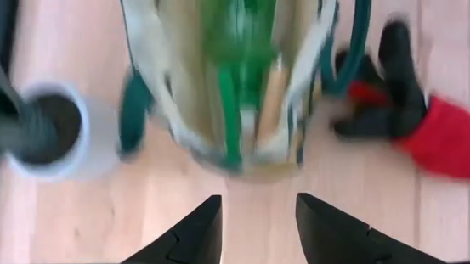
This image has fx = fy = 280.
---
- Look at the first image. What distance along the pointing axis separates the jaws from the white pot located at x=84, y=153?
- The approach-axis offset between the TCP and the white pot located at x=84, y=153 is 14.6 centimetres.
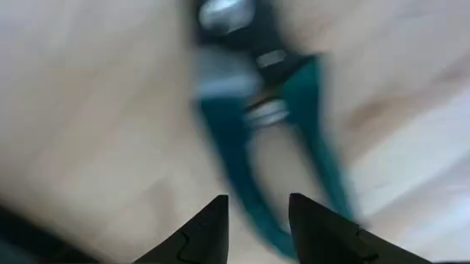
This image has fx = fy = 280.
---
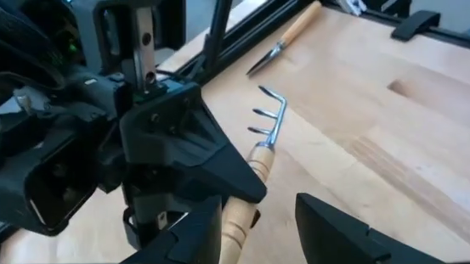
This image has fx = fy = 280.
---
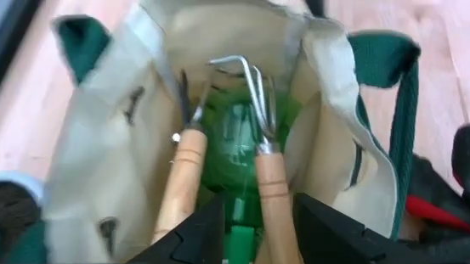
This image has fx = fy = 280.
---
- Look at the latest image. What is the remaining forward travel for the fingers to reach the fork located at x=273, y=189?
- Moving straight along its axis, the tool tip reaches the level of the fork located at x=273, y=189 after 3.5 centimetres.
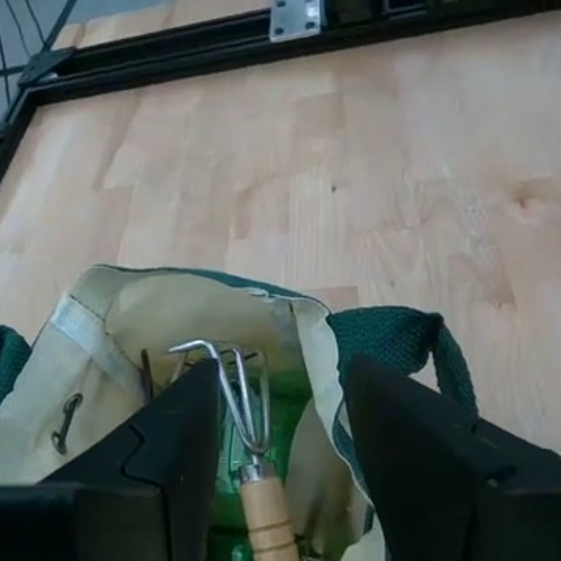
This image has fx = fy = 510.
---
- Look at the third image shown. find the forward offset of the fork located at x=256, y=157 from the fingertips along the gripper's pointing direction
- The along-axis distance from the fingertips to the fork located at x=256, y=157 works out to 6.1 centimetres.
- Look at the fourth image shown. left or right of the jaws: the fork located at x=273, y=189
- With the gripper as reference, the fork located at x=273, y=189 sits to the right.
